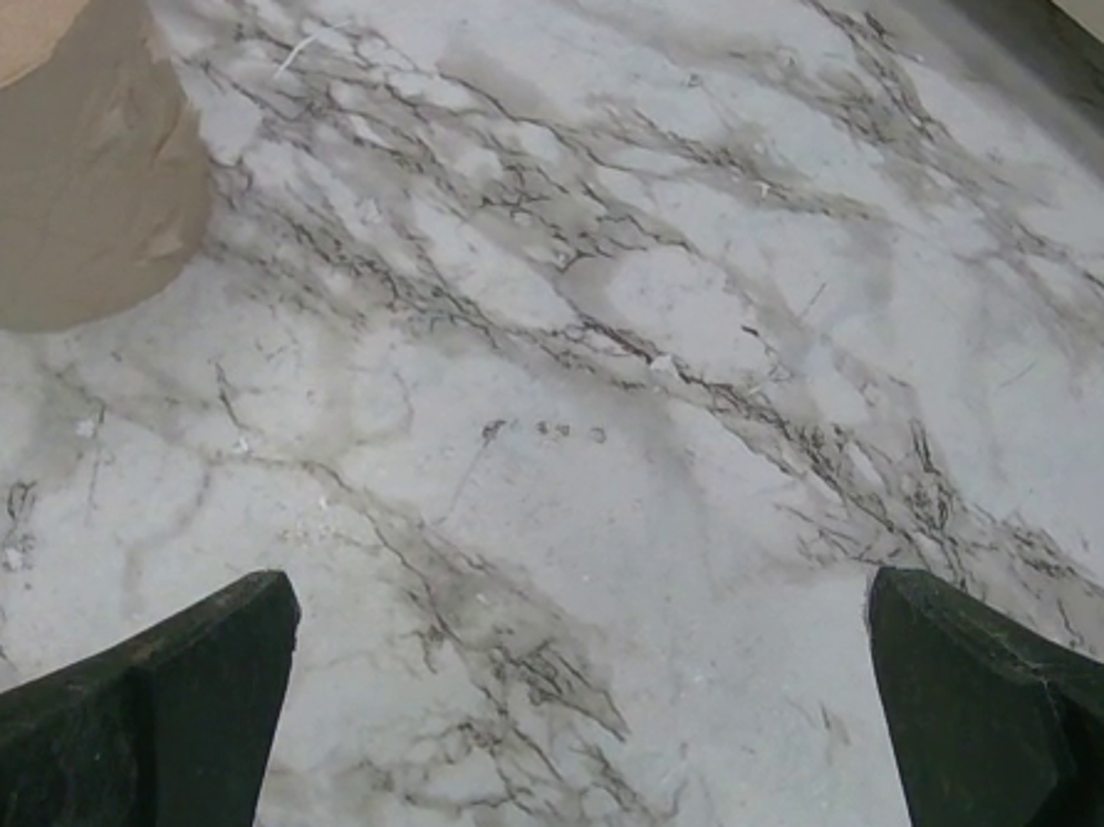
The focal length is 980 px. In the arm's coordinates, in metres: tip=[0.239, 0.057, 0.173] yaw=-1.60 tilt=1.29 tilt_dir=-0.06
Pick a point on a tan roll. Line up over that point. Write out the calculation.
Tan roll: pixel (18, 159)
Spot straight below the gripper: (531, 737)
Offset right in the image ≈ -0.144 m
Offset up in the image ≈ 0.136 m
Image right, in the arm's axes = (cos(yaw), sin(yaw)) = (cos(-1.60), sin(-1.60)) = (-0.029, -1.000)
Image up, in the arm's axes = (-sin(yaw), cos(yaw)) = (1.000, -0.029)
Move = offset right × image right + offset up × image up = -0.144 × (-0.029, -1.000) + 0.136 × (1.000, -0.029) = (0.140, 0.140) m
New position = tip + move = (0.239, 0.057) + (0.140, 0.140) = (0.379, 0.197) m
Length of the move = √(0.140² + 0.140²) = 0.198 m
Lined up before moving (within 0.02 m)? 0.198 ≥ 0.02, so no
